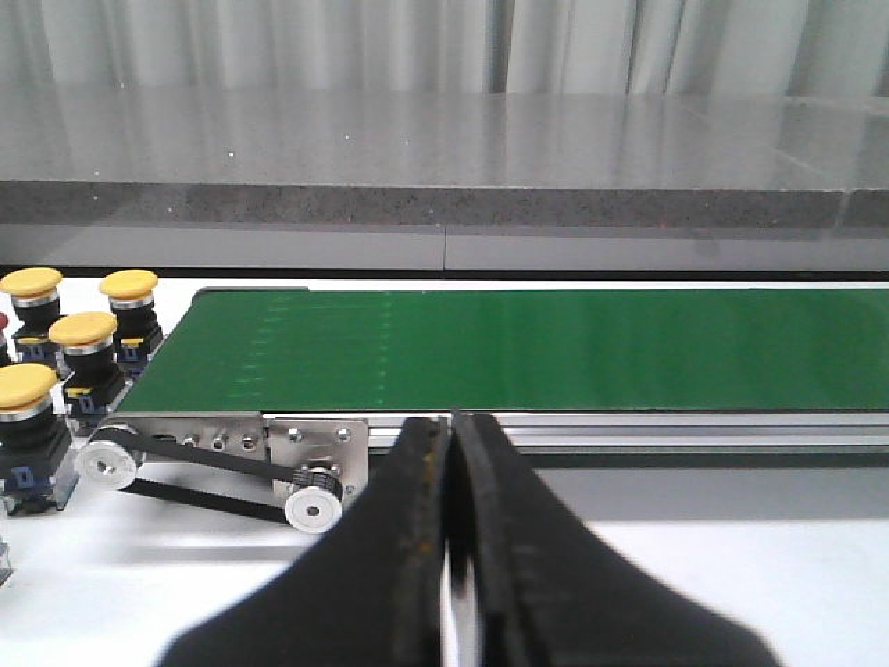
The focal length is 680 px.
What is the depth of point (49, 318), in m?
0.484
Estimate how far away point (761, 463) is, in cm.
41.9
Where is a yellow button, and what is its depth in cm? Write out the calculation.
Pixel: (125, 285)
Edge pixels: (100, 284), (156, 284)
Size in pixels = 156 - 100 = 56 px
Real size ≈ 3.7 cm
Depth = focal length * real size / size in pixels = 680 * 3.7 / 56 = 44.9 cm
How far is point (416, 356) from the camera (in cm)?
39.6
